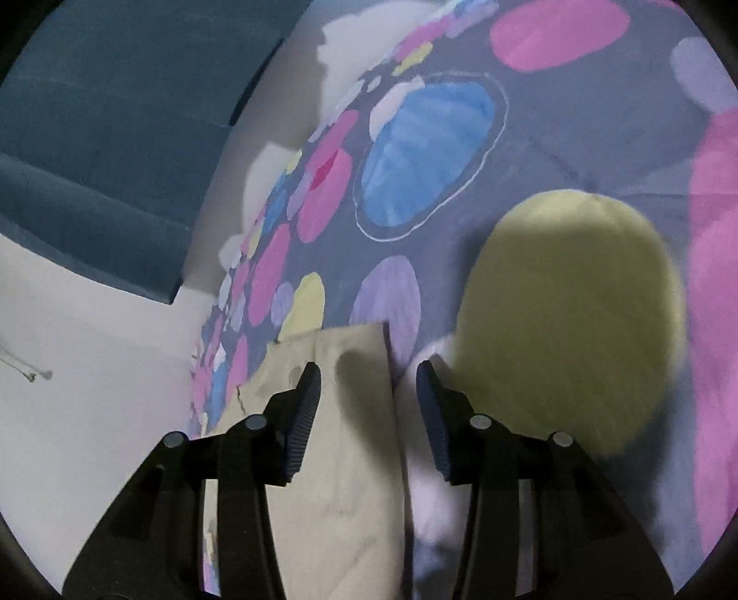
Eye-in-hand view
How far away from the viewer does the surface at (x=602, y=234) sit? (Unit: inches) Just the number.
2.8
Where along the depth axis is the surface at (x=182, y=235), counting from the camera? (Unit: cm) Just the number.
54.2
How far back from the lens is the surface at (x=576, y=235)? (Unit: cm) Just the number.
8.1
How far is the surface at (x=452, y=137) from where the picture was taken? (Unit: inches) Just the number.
6.2
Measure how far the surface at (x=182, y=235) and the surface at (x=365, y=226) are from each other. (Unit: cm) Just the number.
54.5
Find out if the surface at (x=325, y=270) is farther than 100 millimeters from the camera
yes
